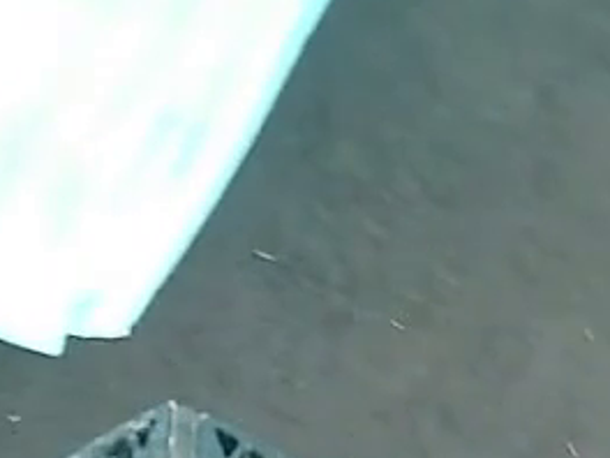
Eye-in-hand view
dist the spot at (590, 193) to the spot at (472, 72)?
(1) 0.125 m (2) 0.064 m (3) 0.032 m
(3)
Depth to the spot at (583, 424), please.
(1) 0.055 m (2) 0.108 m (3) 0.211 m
(3)
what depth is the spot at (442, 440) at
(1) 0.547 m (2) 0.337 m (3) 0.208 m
(3)
